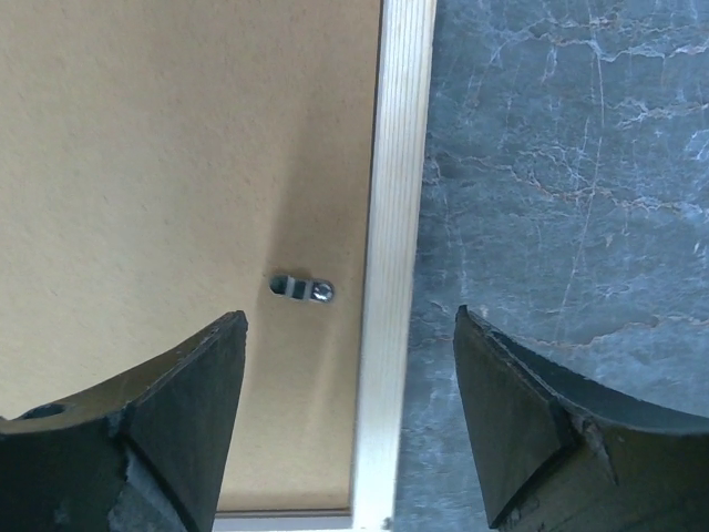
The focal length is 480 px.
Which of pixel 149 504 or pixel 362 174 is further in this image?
pixel 362 174

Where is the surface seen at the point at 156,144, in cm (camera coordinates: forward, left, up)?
(16.4, 6.8, 4.2)

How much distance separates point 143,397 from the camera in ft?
0.266

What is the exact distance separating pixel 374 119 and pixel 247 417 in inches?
4.83

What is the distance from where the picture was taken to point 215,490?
11.4 cm

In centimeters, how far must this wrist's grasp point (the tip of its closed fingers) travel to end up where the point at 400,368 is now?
5.1

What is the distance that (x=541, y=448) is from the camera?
0.263 ft

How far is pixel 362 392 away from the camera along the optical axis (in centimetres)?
19.0

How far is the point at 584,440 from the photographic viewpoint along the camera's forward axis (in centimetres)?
6.5

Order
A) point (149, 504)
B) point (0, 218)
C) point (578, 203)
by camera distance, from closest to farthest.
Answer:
point (149, 504) → point (0, 218) → point (578, 203)

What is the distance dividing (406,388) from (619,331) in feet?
0.305

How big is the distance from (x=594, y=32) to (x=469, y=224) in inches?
3.25

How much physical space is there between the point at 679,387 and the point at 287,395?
0.170 m

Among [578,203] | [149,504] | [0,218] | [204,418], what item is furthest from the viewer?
[578,203]

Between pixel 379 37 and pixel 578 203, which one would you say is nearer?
pixel 379 37

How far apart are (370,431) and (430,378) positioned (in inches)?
1.27

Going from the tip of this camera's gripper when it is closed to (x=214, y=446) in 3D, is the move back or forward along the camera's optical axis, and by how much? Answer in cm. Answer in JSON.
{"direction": "back", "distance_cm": 3.6}

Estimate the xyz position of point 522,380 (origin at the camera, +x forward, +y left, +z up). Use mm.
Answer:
(90, -31, -22)

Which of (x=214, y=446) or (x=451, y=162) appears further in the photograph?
(x=451, y=162)

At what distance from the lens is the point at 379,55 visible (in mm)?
167

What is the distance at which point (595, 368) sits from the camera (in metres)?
0.201

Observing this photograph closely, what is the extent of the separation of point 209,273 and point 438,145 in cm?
9.6

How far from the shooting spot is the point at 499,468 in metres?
0.104

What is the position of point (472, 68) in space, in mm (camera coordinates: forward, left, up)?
(171, -42, 71)

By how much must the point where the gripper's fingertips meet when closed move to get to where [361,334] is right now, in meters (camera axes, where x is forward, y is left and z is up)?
(0.037, -0.004, -0.009)

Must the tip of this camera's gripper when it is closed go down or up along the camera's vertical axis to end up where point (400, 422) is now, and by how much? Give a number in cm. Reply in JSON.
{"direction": "down", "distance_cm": 4.7}

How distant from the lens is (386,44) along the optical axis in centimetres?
16.6
